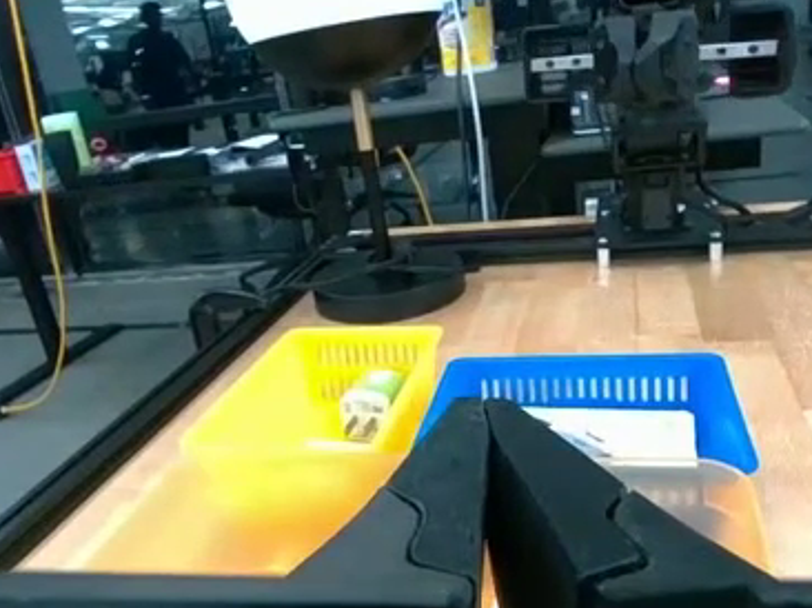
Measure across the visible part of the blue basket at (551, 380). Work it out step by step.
True size ≈ 15.9 cm
Opposite edges: (439, 382), (741, 415)
Size in pixels = √((741 − 439)² + (415 − 382)²) = 304 px
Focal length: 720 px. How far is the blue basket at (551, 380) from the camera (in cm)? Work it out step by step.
Distance from the camera = focal length × true size / size in pixels = 720 × 15.9 / 304 = 37.7 cm
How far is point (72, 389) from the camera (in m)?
2.923
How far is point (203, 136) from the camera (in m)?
3.547
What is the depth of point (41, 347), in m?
3.399
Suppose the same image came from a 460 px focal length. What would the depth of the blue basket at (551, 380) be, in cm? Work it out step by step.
Distance from the camera = focal length × true size / size in pixels = 460 × 15.9 / 304 = 24.1 cm
